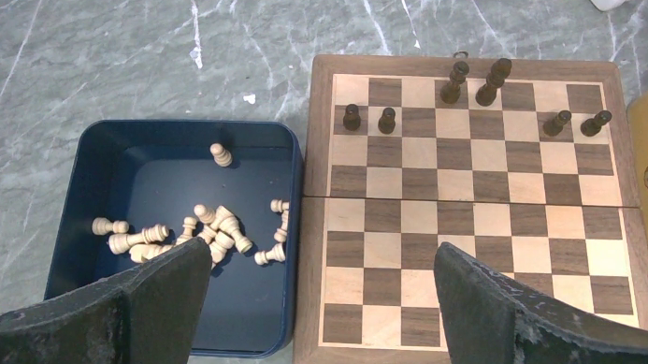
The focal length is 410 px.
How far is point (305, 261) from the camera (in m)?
0.335
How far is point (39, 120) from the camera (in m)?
0.405
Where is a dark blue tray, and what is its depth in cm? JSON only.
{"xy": [147, 173], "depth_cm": 38.4}
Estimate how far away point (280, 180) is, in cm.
37.7
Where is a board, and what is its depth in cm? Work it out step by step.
Position in the image: (466, 181)
Endpoints: (304, 216), (641, 224)
Size in pixels = √((641 − 304)² + (224 − 216)²) = 337 px
Real size ≈ 28.4 cm
Depth = focal length × real size ÷ size in pixels = 410 × 28.4 ÷ 337 = 34.6 cm
